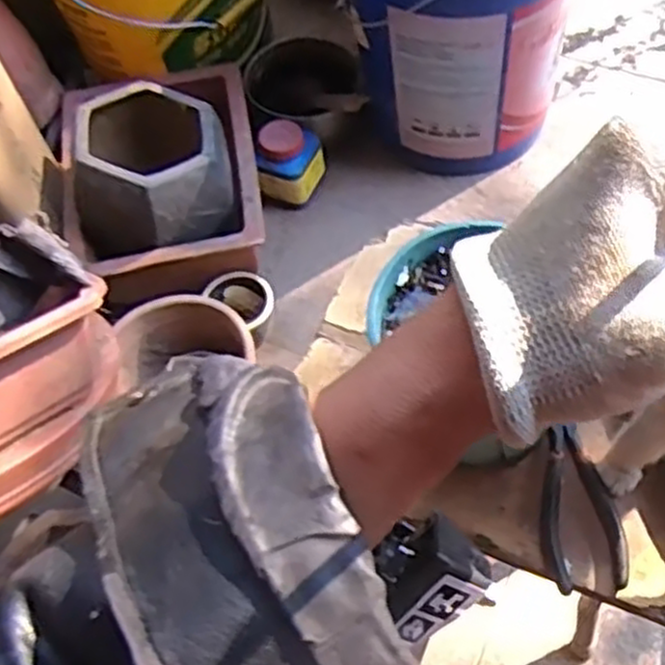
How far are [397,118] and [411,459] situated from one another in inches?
34.37

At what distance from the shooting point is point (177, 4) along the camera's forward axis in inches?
38.09

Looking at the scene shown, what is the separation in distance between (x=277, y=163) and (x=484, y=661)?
2.146 feet

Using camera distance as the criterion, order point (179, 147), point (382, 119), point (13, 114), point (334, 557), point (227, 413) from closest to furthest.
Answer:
1. point (334, 557)
2. point (227, 413)
3. point (13, 114)
4. point (179, 147)
5. point (382, 119)

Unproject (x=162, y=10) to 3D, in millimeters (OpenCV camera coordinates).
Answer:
(-198, -385, 975)

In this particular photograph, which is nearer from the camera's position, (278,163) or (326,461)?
(326,461)

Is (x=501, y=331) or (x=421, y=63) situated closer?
(x=501, y=331)

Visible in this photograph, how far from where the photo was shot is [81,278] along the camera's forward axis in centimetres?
62.3

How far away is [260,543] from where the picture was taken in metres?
0.217

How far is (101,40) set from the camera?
1024mm

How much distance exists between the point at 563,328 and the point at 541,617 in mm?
662

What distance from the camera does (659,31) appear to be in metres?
1.186

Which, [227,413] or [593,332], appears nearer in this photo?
[593,332]

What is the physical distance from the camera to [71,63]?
1150 millimetres

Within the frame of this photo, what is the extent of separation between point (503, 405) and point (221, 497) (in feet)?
0.281

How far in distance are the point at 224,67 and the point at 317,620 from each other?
3.062 feet

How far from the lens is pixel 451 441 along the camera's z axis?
22.5 cm

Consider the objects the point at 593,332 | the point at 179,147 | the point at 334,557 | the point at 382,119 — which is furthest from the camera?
the point at 382,119

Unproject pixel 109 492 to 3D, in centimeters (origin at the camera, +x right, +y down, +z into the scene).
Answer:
(-7.2, 5.3, 26.1)

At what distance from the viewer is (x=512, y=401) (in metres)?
0.204

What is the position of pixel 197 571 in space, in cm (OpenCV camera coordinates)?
(-3.8, 6.9, 22.4)

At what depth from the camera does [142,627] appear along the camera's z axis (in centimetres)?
21.9
